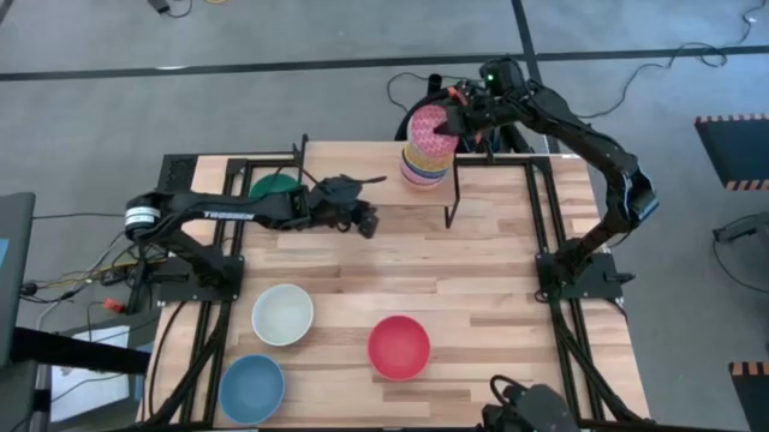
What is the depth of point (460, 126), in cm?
78.3
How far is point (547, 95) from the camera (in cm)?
71.4
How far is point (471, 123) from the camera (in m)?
0.82
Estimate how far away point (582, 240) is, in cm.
84.2
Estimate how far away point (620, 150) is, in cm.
66.7
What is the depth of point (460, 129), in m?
0.78
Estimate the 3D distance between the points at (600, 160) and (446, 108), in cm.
30.1
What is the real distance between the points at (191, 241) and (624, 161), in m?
0.86
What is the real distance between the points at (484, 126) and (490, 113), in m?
0.03
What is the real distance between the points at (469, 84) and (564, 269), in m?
0.49
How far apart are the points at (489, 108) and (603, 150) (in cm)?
23.6
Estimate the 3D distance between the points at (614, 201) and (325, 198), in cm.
53.2
